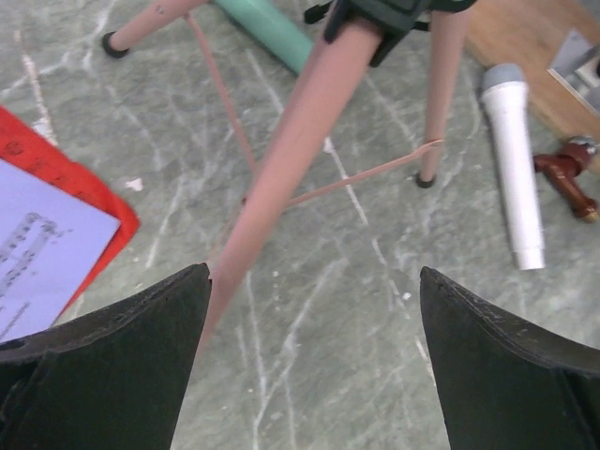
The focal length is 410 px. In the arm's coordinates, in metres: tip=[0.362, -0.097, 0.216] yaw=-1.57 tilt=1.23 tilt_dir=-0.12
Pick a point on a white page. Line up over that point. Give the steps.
White page: pixel (22, 236)
Where the gripper would land: (243, 321)
Gap right in the picture ≈ -0.165 m
Gap up in the picture ≈ 0.052 m
Picture right, in the arm's axes = (cos(yaw), sin(yaw)) = (cos(-1.57), sin(-1.57)) = (0.001, -1.000)
Picture up, in the arm's axes = (-sin(yaw), cos(yaw)) = (1.000, 0.001)
Move = gap right × picture right + gap up × picture up = -0.165 × (0.001, -1.000) + 0.052 × (1.000, 0.001) = (0.052, 0.165) m
Goal = tip + move = (0.362, -0.097) + (0.052, 0.165) = (0.414, 0.068) m
Distance to move = √(0.052² + 0.165²) = 0.173 m
Already lined up (within 0.02 m)? 0.173 ≥ 0.02, so no
